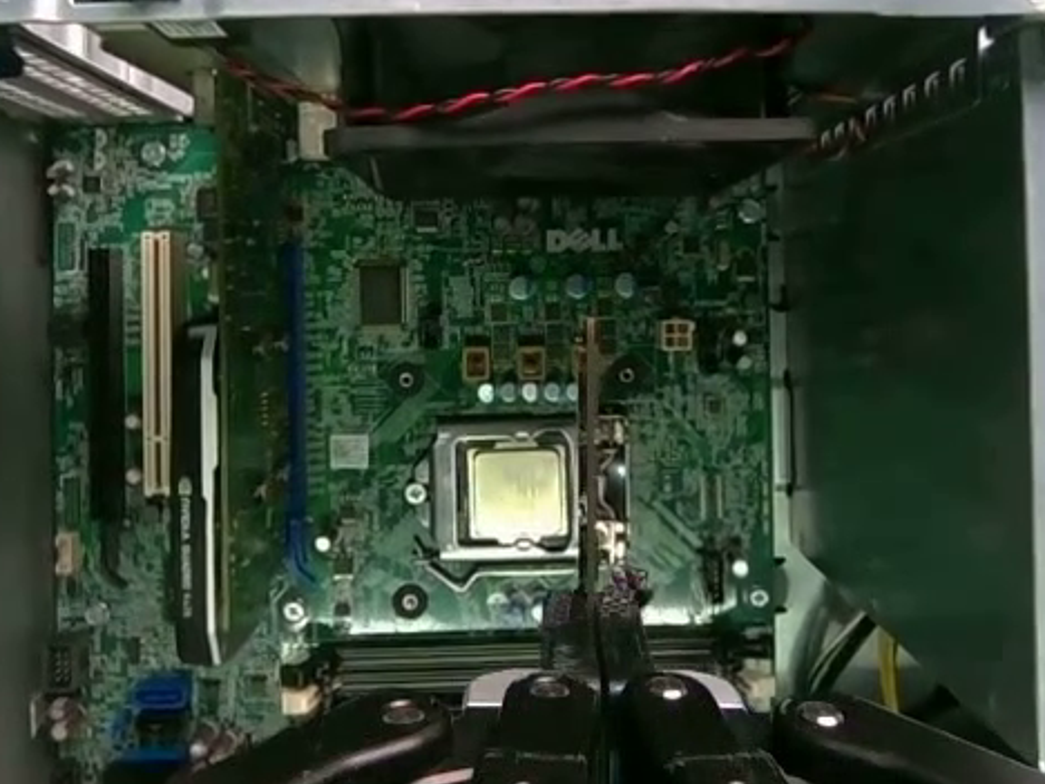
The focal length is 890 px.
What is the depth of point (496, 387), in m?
0.302
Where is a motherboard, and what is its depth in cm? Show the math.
Pixel: (322, 434)
Opposite edges: (57, 443), (772, 423)
Size in the image = √((772 - 57)² + (443 - 423)²) = 715 px
True size ≈ 24.3 cm
Distance = focal length × true size / size in the image = 890 × 24.3 / 715 = 30.2 cm
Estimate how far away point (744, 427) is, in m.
0.304
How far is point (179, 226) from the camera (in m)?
0.300
